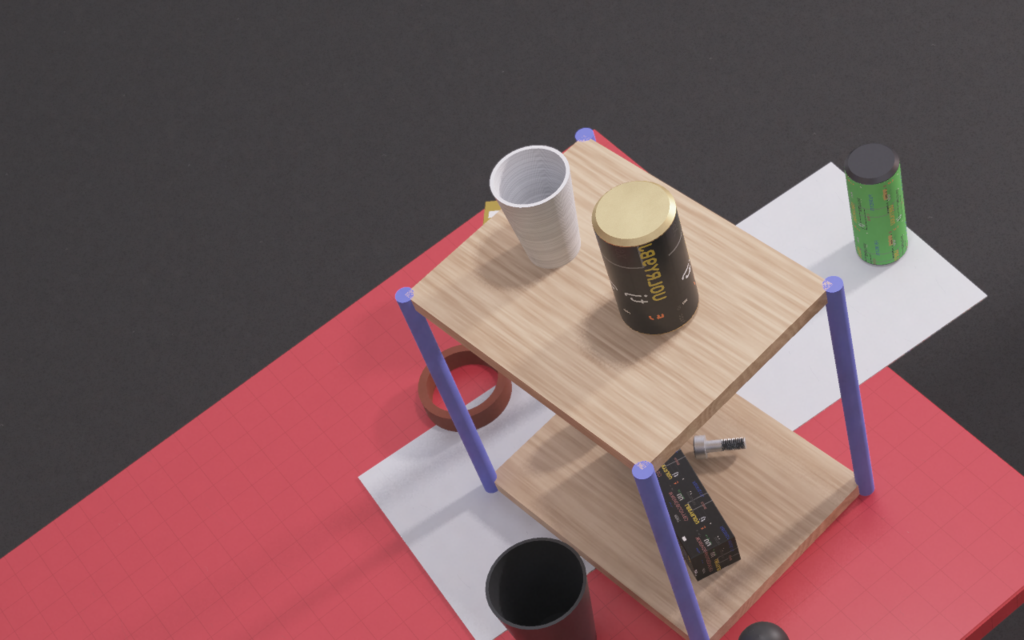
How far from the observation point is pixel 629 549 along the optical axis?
169.9 centimetres

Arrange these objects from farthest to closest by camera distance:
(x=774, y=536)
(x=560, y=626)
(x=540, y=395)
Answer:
(x=774, y=536) → (x=560, y=626) → (x=540, y=395)

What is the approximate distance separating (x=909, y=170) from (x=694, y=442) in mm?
1134

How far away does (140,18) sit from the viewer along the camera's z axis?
11.080 ft

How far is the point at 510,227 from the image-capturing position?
1576 mm

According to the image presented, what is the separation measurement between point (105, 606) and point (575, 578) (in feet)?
1.661

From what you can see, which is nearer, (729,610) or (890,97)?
(729,610)

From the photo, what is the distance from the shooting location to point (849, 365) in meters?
1.530

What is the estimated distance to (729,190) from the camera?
2782 millimetres

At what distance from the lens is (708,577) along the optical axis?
5.449 ft

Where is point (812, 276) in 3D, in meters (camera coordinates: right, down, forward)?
(0.243, -0.035, 1.467)

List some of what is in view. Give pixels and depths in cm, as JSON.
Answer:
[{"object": "cup", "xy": [543, 219], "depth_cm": 147.6}, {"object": "can", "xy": [646, 257], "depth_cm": 138.6}]

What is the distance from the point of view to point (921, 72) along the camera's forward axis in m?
2.835

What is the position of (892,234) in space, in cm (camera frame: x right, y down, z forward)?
(38.0, -8.5, 180.9)

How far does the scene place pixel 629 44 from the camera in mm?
3027

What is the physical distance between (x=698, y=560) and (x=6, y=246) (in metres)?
1.815

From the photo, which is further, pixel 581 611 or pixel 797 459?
pixel 797 459

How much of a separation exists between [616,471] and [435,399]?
230 millimetres
